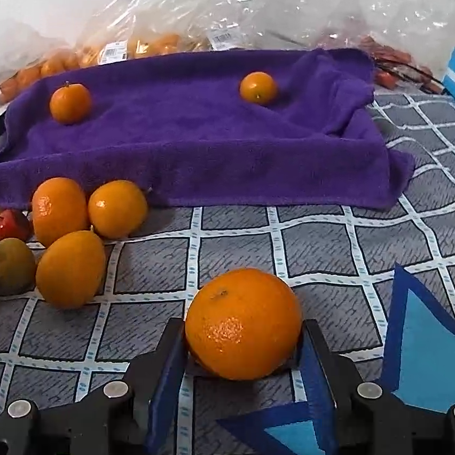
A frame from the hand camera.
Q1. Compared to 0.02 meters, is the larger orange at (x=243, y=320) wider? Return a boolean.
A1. True

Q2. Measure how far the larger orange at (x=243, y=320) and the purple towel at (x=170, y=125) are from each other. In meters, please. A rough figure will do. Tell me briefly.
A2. 0.20 meters or so.

